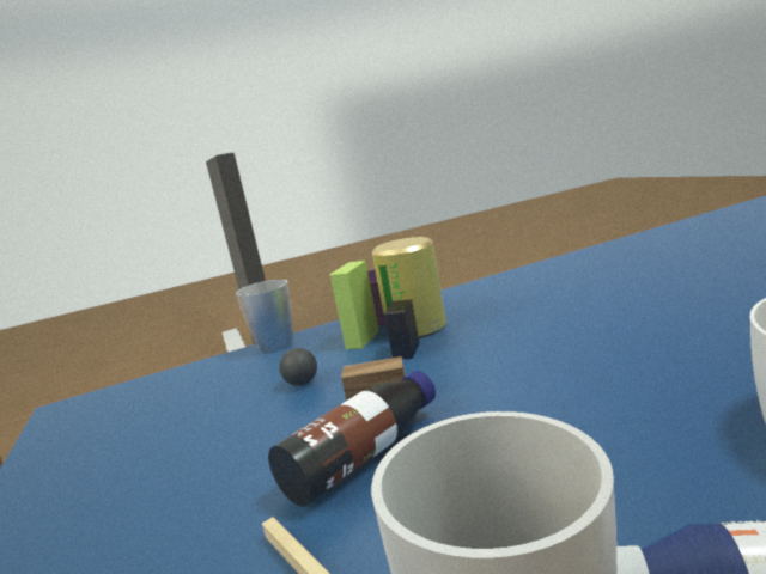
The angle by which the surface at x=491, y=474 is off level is 87 deg.
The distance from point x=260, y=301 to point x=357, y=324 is 12.5 cm.
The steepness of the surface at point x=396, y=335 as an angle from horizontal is 90 deg.
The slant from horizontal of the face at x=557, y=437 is 89 deg.
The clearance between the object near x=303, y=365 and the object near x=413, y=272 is 11.3 cm.
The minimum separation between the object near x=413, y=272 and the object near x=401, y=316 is 1.3 cm.
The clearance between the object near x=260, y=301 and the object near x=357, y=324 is 7.7 cm.
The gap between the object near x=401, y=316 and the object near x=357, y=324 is 4.6 cm.
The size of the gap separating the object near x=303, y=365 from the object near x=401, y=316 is 8.1 cm.
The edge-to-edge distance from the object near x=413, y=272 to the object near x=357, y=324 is 1.3 cm.
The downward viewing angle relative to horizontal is 14 deg.
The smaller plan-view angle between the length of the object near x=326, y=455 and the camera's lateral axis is 46 deg.
